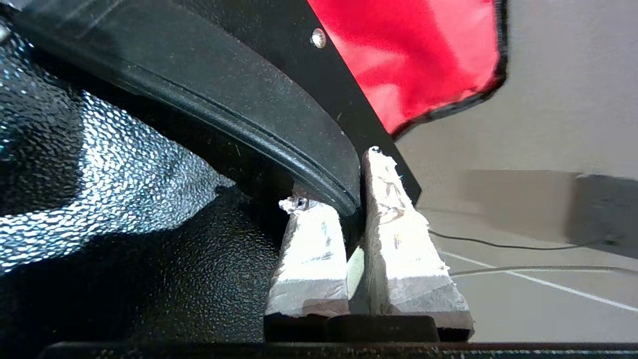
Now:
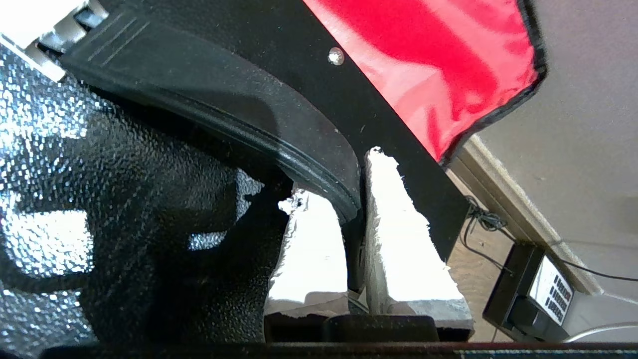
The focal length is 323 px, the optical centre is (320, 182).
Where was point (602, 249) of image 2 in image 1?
[446, 215]
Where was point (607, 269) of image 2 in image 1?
[446, 231]
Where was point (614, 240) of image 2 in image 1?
[456, 207]
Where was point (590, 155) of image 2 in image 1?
[454, 131]
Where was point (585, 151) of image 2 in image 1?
[451, 127]
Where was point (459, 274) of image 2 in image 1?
hidden
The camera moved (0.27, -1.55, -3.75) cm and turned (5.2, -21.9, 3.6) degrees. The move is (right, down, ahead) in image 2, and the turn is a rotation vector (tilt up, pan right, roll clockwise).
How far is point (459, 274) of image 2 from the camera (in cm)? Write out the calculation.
Match in image 1: hidden, so can't triangulate
Depth by eye ≈ 59.5 cm
